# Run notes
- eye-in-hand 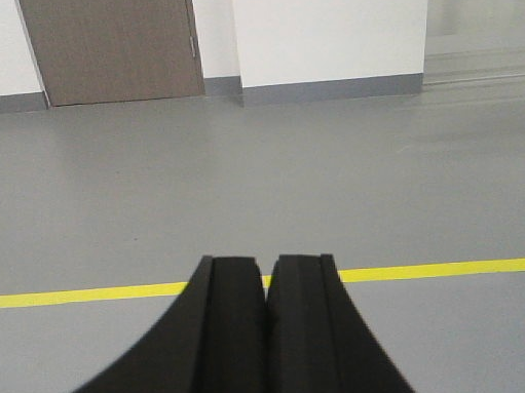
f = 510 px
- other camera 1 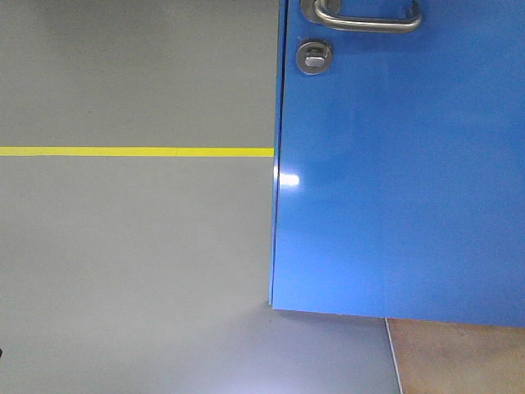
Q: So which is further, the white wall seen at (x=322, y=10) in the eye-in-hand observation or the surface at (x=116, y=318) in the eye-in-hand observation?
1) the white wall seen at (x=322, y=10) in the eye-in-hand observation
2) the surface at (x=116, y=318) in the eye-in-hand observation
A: 1
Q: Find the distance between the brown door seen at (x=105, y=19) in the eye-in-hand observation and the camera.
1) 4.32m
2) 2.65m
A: 2
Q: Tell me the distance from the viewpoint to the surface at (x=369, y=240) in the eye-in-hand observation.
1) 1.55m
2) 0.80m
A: 1
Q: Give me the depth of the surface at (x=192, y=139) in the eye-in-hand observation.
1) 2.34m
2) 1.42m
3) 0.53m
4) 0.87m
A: 1
